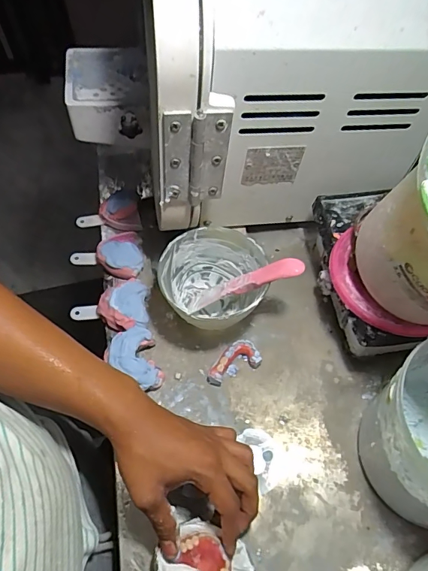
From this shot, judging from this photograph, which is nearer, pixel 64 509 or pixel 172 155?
pixel 64 509

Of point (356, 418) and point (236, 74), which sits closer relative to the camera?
point (236, 74)

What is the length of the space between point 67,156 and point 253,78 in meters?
1.567

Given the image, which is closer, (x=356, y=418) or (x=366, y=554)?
(x=366, y=554)

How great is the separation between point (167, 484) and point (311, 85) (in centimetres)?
40.1

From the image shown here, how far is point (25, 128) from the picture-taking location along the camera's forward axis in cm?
191.8

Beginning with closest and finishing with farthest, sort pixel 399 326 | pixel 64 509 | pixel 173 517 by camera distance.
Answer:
pixel 64 509
pixel 173 517
pixel 399 326

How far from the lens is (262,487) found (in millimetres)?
448

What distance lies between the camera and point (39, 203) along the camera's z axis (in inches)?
72.93

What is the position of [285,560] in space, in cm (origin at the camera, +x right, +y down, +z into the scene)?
(7.1, 27.2, 41.7)

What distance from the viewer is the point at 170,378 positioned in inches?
20.19

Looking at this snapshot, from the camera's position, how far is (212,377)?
19.81 inches

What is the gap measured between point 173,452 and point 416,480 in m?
0.205

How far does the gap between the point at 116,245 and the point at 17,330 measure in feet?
0.787

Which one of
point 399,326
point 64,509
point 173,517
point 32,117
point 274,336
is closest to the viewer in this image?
point 64,509

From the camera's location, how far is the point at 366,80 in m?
0.419

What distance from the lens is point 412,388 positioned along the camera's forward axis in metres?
0.450

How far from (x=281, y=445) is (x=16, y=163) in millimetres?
1872

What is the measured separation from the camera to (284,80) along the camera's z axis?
407 mm

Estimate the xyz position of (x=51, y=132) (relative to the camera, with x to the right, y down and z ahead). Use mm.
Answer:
(-718, -675, 1854)

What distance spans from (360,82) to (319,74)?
0.047 meters

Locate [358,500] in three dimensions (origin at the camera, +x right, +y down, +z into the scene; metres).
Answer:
(0.152, 0.226, 0.443)

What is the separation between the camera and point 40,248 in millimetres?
1795
